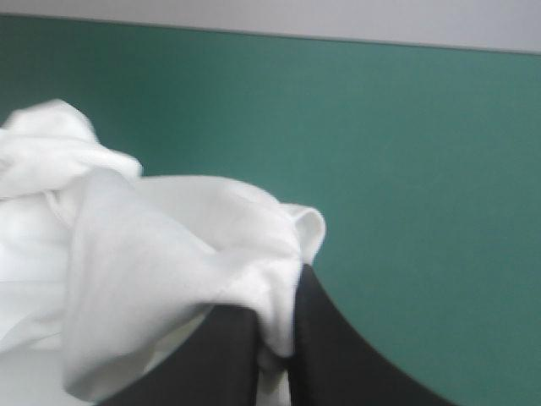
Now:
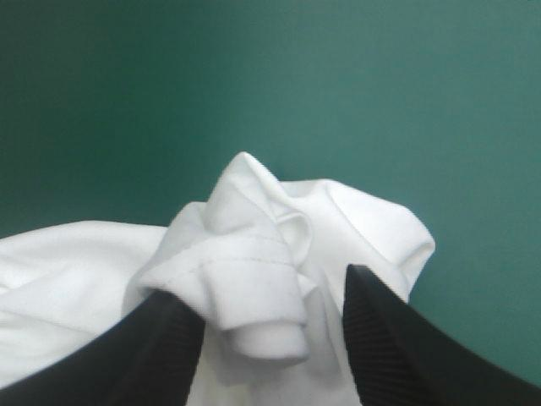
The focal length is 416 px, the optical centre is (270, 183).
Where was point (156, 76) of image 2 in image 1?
[189, 165]
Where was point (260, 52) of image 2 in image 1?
[245, 158]
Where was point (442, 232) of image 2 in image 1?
[329, 251]
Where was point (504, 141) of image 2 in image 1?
[358, 210]
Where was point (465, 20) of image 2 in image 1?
[342, 154]
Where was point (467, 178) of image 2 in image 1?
[341, 226]
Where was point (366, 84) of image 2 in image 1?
[296, 178]
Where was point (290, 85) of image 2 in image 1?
[259, 175]
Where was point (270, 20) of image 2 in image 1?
[251, 144]
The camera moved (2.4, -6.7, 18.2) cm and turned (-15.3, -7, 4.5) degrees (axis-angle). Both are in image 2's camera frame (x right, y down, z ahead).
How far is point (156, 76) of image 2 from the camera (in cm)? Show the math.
In image 1: (189, 165)
Lens distortion: small
With the camera's turn undone = (189, 165) rotated by (15.3, 7, -4.5) degrees = (233, 56)
Parallax in x = 233 - 156 = 77 px
Pixels from centre = 233 - 270 = -37 px
Depth = (focal length * move right - pixels from centre * move ahead) / parallax = (416 * 2.4 - (-37) * 18.2) / 77 = (998.4 - (-673.4)) / 77 = 1671.8 / 77 = 21.7 cm
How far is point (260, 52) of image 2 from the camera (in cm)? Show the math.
In image 1: (245, 158)
Lens distortion: small
With the camera's turn undone = (245, 158) rotated by (15.3, 7, -4.5) degrees = (290, 42)
Parallax in x = 290 - 260 = 30 px
Pixels from centre = 290 - 270 = 20 px
Depth = (focal length * move right - pixels from centre * move ahead) / parallax = (416 * 2.4 - 20 * 18.2) / 30 = (998.4 - 364) / 30 = 634.4 / 30 = 21.1 cm
